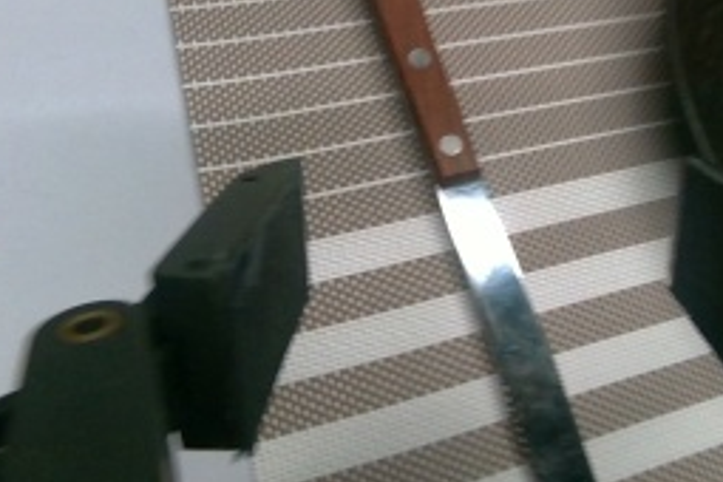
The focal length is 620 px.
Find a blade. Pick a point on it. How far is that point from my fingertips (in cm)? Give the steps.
Where the fingertips would meet: pixel (483, 204), depth ≈ 11.2 cm
Blade: pixel (517, 344), depth ≈ 15.9 cm
Ahead = object depth − fingertip depth = 15.9 − 11.2 = 4.7 cm
Right of the fingertips ≈ 1.3 cm
Down from the fingertips ≈ 3.7 cm
Total distance = √(ahead² + right² + down²) = √(4.7² + 1.3² + 3.7²) = 6.1 cm
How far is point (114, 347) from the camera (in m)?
0.065
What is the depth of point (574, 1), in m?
0.201
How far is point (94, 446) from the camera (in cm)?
5.2
